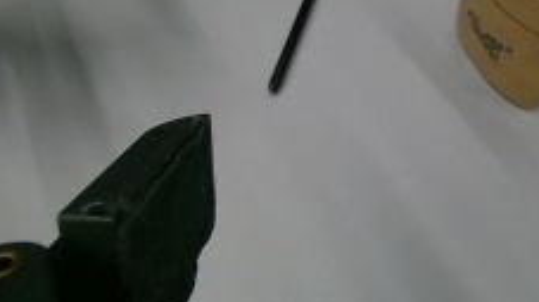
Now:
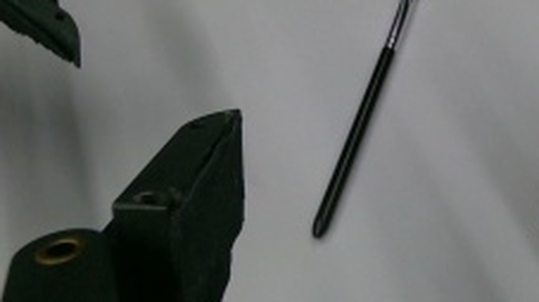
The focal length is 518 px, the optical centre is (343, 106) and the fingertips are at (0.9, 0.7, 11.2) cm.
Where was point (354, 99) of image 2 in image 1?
[295, 6]
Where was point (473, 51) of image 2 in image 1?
out of view
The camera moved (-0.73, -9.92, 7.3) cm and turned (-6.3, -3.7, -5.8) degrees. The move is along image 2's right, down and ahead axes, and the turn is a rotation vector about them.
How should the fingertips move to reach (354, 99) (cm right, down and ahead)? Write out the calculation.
In image 1: (295, 6)
Lens distortion: small
Without the rotation = (295, 6) rotated by (6.3, 3.7, 5.8) degrees = (341, -57)
Disparity in y = -57 − 99 = -156 px
Pixels from centre = -57 − 106 = -163 px
Depth = (focal length × move down − pixels from centre × move ahead) ÷ disparity = (518 × (-9.92) − (-163) × 7.3) ÷ (-156) = (-5138.56 − (-1189.9)) ÷ (-156) = -3948.66 ÷ (-156) = 25.3 cm
Right of the camera = (x − centre x) × depth ÷ focal length = (354 − 343) × 25.3 ÷ 518 = 0.5 cm
Down from the camera = (y − centre y) × depth ÷ focal length = (99 − 106) × 25.3 ÷ 518 = -0.3 cm
Offset = (right, down, depth) − fingertips = (0.5, -0.3, 25.3) − (0.9, 0.7, 11.2) = (-0.4, -1.0, 14.1) cm
Would closing now pinch that exact spot? no
